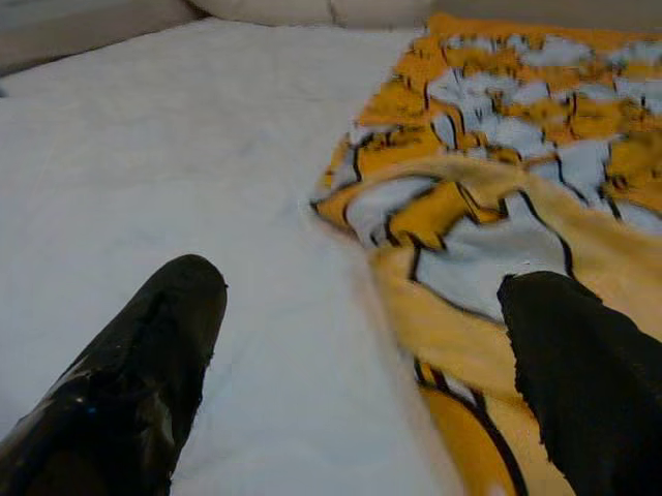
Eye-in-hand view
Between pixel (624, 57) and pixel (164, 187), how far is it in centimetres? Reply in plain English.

As the crow flies, pixel (164, 187) to pixel (624, 57) is 87.2 cm.

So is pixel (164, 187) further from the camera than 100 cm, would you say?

nope

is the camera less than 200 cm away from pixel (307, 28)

yep

